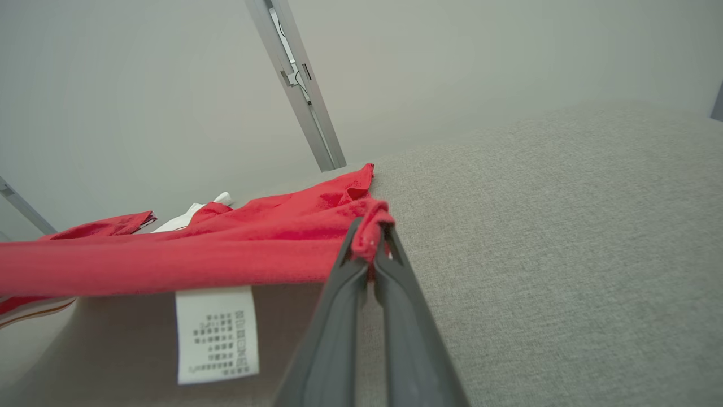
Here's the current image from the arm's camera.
How far would I have to move to get from the surface at <376, 138> to the surface at <394, 42> in a straight line? I need it in centimeters. Reply in plain English. -> Between the surface at <376, 138> and the surface at <394, 42>, the distance is 22 cm.
How far would I have to move to get from the surface at <650, 382> to the surface at <536, 180> in a straight line? I need it in centimeters. Reply in plain English. -> Between the surface at <650, 382> and the surface at <536, 180>, the distance is 18 cm.
How far would I have to move to get from the surface at <623, 376> to the surface at <342, 129> in a straight line? I need it in centimeters. Reply in plain English. -> Between the surface at <623, 376> and the surface at <342, 129>, the distance is 66 cm.
Which sits in front relative to the camera, the surface at <536, 180> or the surface at <102, 81>? Reply in plain English. -> Between the surface at <536, 180> and the surface at <102, 81>, the one that comes first in depth is the surface at <536, 180>.
Find the depth of the surface at <623, 376>. I need it in centimeters. Reply in plain English. -> From where the picture was taken, the surface at <623, 376> is about 13 cm away.
Depth of the surface at <376, 138> from the viewer? I need it in centimeters. Reply in plain English. -> The surface at <376, 138> is at a depth of 71 cm.
